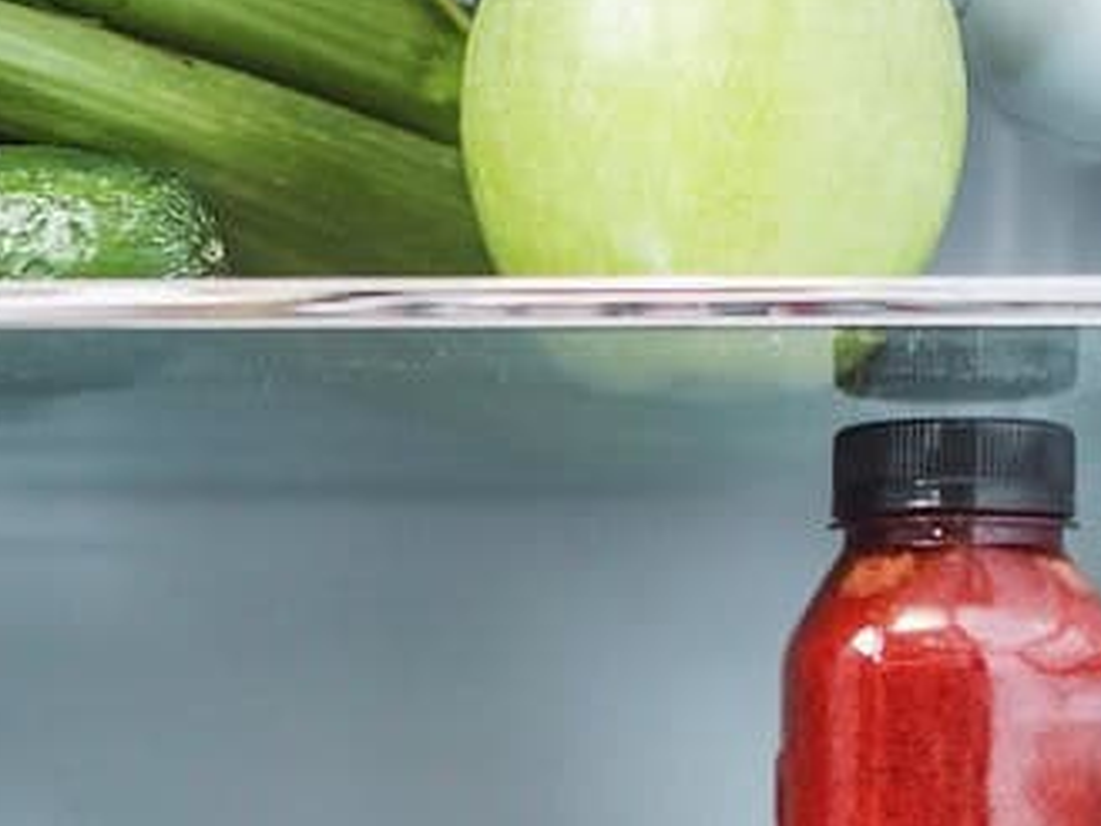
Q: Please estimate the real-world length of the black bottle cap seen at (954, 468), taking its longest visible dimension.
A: Around 39 millimetres, longest side.
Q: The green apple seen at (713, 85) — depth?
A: Approximately 667 millimetres.
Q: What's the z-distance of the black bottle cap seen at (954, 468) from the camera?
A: I'd estimate 681 millimetres.
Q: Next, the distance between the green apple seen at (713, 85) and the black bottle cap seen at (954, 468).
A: Around 75 millimetres.
